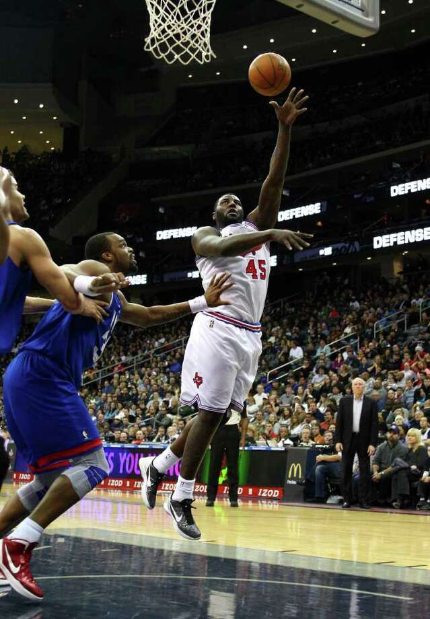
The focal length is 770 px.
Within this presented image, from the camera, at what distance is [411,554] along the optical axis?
19.2 ft

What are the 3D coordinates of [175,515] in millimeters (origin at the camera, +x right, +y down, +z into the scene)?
(-262, 1381, 5195)

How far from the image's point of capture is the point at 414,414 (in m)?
13.5

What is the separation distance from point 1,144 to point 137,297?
1195 centimetres

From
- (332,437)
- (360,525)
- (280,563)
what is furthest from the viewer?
(332,437)

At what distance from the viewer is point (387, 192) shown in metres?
26.4

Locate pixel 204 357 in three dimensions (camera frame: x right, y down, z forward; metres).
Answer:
(-0.07, 0.34, 5.45)

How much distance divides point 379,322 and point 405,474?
10.5 m

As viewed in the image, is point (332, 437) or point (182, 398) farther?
point (332, 437)

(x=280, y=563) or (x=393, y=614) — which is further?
(x=280, y=563)

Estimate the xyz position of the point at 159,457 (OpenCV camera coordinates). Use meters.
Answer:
(-0.41, 1.09, 5.70)

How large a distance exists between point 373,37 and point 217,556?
29902 mm

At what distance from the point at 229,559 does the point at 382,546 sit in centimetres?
179

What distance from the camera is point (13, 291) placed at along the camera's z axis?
3.82 metres

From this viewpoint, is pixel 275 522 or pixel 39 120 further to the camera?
pixel 39 120

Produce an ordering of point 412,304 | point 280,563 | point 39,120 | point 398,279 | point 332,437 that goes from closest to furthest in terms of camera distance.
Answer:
point 280,563 < point 332,437 < point 412,304 < point 398,279 < point 39,120

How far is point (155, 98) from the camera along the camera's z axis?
3844cm

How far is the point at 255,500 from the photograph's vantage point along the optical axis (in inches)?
528

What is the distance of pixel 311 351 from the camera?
71.9ft

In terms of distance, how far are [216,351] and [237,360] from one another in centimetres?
17

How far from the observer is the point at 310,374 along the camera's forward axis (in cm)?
1998

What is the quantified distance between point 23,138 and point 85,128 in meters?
3.92

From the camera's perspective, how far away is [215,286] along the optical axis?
481 centimetres
